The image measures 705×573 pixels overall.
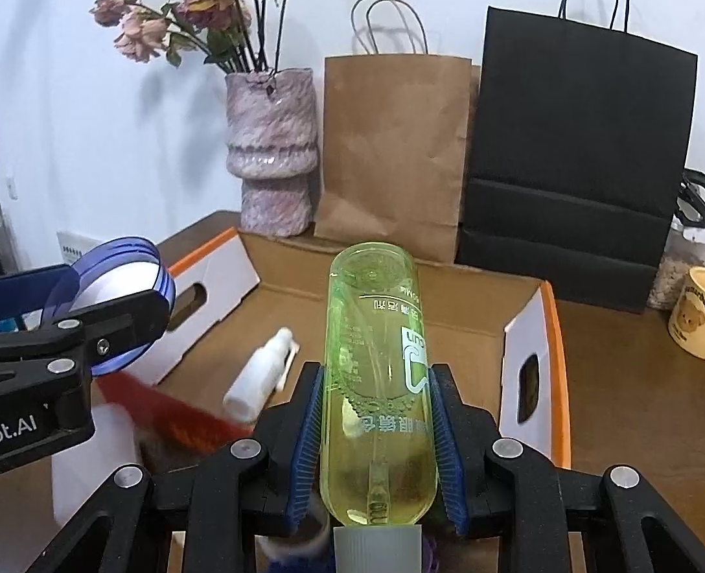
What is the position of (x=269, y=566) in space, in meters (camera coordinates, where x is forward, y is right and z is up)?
(0.167, -0.046, -0.147)

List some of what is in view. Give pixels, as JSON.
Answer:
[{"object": "clear green plastic bottle", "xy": [380, 386]}]

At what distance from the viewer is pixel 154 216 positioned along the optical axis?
79.3 centimetres

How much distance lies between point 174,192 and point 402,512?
2.587 ft

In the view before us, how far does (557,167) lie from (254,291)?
0.362m

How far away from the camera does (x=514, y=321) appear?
0.357 metres

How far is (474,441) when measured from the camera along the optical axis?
0.261 feet

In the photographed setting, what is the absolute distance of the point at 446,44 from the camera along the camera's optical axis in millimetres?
444

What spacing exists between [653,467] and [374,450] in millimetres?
279

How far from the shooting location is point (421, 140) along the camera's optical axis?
0.461 m

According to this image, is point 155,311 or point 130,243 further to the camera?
point 130,243

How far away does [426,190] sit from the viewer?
0.481 metres

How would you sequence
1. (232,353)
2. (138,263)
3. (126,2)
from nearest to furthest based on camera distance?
(138,263)
(232,353)
(126,2)

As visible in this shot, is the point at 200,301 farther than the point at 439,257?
No

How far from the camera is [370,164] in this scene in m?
0.502

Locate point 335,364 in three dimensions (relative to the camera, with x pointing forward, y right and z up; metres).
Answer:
(0.109, -0.005, -0.022)

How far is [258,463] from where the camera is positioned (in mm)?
74

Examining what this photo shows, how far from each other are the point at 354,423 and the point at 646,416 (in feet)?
1.038
